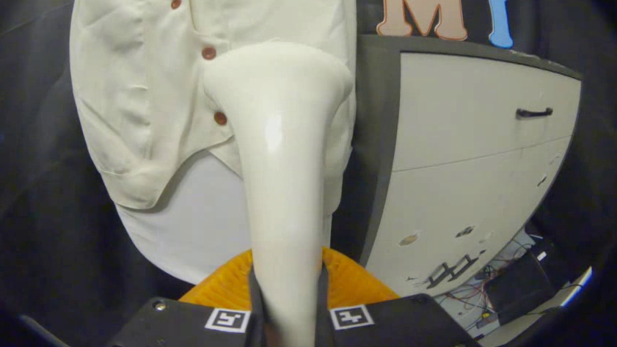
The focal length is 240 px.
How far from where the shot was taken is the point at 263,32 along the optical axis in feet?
0.60

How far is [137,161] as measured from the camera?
0.24 metres

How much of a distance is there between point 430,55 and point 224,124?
21.6 centimetres

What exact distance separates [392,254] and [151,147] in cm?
42.3

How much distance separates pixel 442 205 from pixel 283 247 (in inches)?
11.82

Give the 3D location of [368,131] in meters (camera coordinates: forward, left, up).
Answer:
(0.256, -0.067, 0.052)

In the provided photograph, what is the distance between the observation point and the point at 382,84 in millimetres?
203

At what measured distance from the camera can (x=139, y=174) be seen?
250 millimetres

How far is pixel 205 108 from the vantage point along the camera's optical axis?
0.708 feet

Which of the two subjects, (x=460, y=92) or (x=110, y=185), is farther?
(x=110, y=185)

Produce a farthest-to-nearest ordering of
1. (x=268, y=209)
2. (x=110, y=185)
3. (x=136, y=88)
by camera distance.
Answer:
1. (x=110, y=185)
2. (x=136, y=88)
3. (x=268, y=209)

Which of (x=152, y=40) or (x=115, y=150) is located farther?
(x=115, y=150)

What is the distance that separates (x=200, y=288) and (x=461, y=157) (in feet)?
1.02

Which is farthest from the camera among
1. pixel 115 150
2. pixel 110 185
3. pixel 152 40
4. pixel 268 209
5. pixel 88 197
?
pixel 88 197

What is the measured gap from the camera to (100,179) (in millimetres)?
367

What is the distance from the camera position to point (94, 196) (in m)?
0.36

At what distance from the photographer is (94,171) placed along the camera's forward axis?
1.151ft

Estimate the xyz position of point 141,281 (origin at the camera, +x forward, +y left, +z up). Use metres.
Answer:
(0.454, 0.421, -0.341)

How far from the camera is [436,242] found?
397 millimetres

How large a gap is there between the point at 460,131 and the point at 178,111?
31.6 centimetres

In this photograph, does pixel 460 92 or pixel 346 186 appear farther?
pixel 346 186

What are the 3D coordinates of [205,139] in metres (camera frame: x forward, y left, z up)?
(0.231, 0.107, 0.040)

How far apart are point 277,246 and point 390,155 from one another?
0.604 feet
